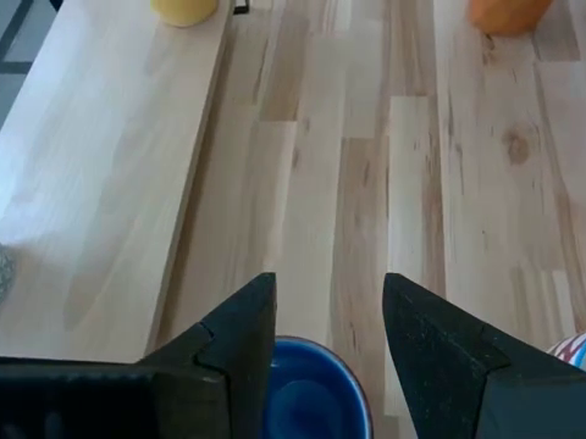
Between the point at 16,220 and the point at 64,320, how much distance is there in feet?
0.339

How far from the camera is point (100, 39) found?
40.3cm

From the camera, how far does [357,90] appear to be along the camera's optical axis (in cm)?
38.9

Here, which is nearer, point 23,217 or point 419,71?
point 23,217

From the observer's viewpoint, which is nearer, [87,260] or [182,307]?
[87,260]

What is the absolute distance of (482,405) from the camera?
0.061m

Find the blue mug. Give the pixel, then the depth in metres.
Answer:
(303, 390), 0.269 metres

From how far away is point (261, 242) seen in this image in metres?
0.335

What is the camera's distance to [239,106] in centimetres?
40.0

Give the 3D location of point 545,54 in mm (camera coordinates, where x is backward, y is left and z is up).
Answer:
(-376, -244, 160)

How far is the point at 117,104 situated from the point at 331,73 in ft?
0.680

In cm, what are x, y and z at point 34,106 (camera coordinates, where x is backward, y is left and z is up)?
(-37.6, 24.4, 10.7)

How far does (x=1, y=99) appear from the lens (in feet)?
5.340

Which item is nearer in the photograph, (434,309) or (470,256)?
(434,309)

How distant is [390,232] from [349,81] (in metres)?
0.167

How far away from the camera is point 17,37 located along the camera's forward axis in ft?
5.833

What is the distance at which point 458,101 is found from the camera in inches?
14.46

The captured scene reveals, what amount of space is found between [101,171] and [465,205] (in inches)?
11.97
